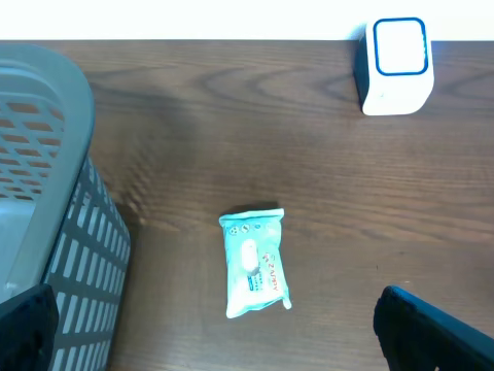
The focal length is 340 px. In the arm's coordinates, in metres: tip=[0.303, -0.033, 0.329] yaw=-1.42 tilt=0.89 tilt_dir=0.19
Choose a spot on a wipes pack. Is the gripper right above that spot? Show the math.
Wipes pack: pixel (257, 288)
Going straight down, the gripper lands at: (221, 332)
Gap right in the image: about 0.044 m
Gap up in the image: about 0.048 m
Image right, in the arm's axes = (cos(yaw), sin(yaw)) = (cos(-1.42), sin(-1.42)) = (0.150, -0.989)
Image up, in the arm's axes = (-sin(yaw), cos(yaw)) = (0.989, 0.150)
Move = gap right * image right + gap up * image up = 0.044 * (0.150, -0.989) + 0.048 * (0.989, 0.150) = (0.054, -0.036) m
Goal = tip + move = (0.303, -0.033) + (0.054, -0.036) = (0.357, -0.069) m
Length of the move = sqrt(0.054^2 + (-0.036)^2) = 0.065 m
Lined up (within 0.02 m)? 0.065 >= 0.02, so no
